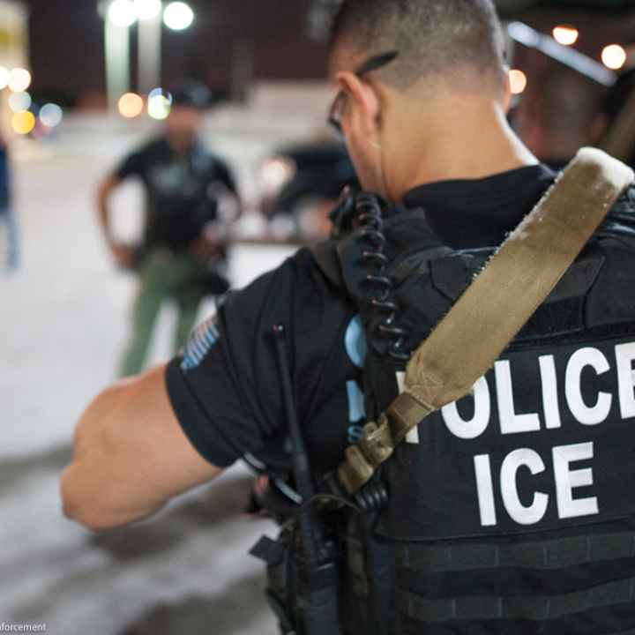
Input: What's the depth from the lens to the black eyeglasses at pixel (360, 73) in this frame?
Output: about 1.5 meters
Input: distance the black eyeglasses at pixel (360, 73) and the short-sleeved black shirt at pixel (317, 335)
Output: about 0.3 meters
